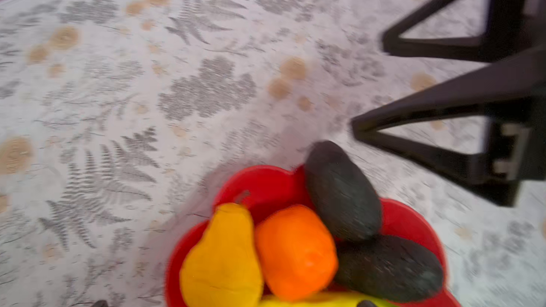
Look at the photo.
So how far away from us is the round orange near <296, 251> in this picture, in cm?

approximately 20.9 cm

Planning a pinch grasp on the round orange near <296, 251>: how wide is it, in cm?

approximately 6.6 cm

